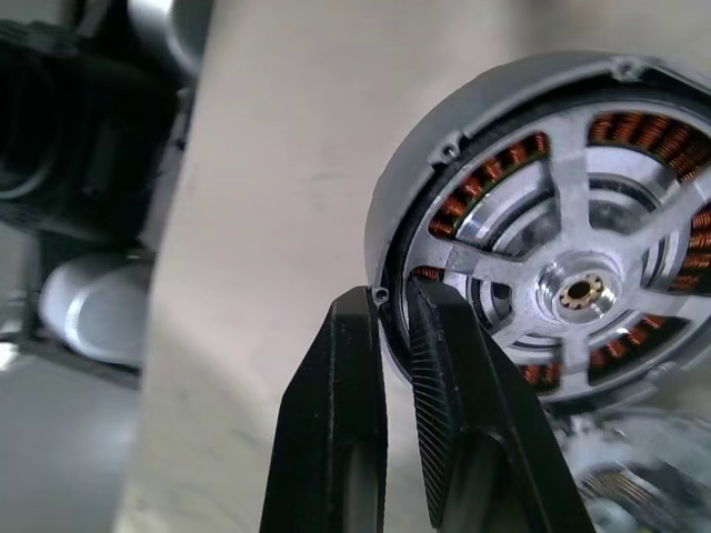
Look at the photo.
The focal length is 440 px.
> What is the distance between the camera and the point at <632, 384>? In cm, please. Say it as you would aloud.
Twelve centimetres.
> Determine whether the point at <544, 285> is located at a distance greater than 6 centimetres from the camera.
Yep.
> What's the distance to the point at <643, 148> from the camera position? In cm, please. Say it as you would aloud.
Nine centimetres.
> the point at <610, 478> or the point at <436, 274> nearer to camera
The point at <436, 274>.
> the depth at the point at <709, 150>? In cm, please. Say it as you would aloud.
Nine centimetres.
